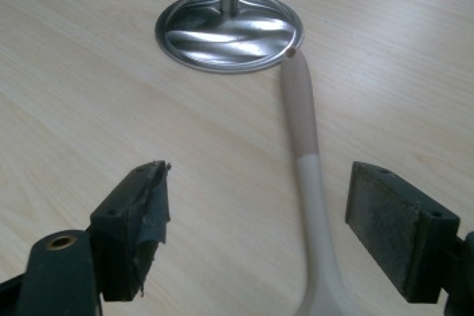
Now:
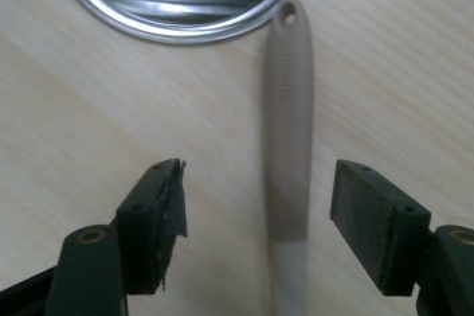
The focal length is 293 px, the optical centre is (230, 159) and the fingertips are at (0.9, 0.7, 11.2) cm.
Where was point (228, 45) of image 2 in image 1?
[259, 73]
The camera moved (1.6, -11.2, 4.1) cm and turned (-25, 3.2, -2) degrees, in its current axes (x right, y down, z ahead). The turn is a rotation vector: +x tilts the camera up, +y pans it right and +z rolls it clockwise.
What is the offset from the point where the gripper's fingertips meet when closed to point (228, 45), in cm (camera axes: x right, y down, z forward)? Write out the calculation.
In image 1: (259, 73)
Lens distortion: small
With the camera's turn undone = (259, 73) rotated by (25, -3.2, 2) degrees = (254, -97)
Disparity in y = -97 - 45 = -142 px
Pixels from centre = -97 - 159 = -256 px
Depth = (focal length · move down - pixels from centre · move ahead) / disparity = (293 · (-11.2) - (-256) · 4.1) / (-142) = (-3281.6 - (-1049.6)) / (-142) = -2232 / (-142) = 15.7 cm
Right of the camera = (x - centre x) · depth / focal length = (228 - 230) · 15.7 / 293 = -0.1 cm
Down from the camera = (y - centre y) · depth / focal length = (45 - 159) · 15.7 / 293 = -6.1 cm
Offset = (right, down, depth) - fingertips = (-0.1, -6.1, 15.7) - (0.9, 0.7, 11.2) = (-1.0, -6.8, 4.5) cm
Between the fingers? no
